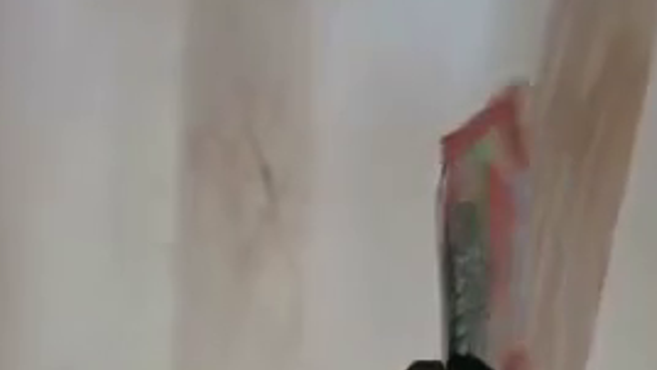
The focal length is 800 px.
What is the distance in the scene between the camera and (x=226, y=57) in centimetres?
23.8

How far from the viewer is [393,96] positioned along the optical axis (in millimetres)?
226

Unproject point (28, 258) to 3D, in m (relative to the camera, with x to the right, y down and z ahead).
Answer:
(-0.099, 0.025, 0.269)

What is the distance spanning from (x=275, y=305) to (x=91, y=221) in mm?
66

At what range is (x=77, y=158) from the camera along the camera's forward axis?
25.8 centimetres

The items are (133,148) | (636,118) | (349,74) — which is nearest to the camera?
(636,118)

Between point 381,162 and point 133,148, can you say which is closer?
point 381,162

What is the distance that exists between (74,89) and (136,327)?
0.078 m

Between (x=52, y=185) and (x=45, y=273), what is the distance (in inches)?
1.20

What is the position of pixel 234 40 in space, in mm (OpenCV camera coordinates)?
(-27, -41, 236)

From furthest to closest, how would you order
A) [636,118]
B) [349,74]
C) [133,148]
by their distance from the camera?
[133,148]
[349,74]
[636,118]

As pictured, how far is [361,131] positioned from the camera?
0.754 feet

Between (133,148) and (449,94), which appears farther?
(133,148)

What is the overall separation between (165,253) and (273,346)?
0.045 m

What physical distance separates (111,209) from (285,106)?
0.222 ft

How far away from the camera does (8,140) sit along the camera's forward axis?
26.3 cm

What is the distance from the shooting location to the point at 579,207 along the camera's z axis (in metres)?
0.216

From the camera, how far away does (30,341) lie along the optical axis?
27.4cm

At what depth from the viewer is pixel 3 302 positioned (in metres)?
0.274

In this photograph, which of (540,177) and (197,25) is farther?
(197,25)

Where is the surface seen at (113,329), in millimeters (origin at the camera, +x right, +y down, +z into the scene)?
(-71, 48, 265)

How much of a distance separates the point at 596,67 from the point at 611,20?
0.012 metres

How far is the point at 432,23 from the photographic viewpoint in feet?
0.719
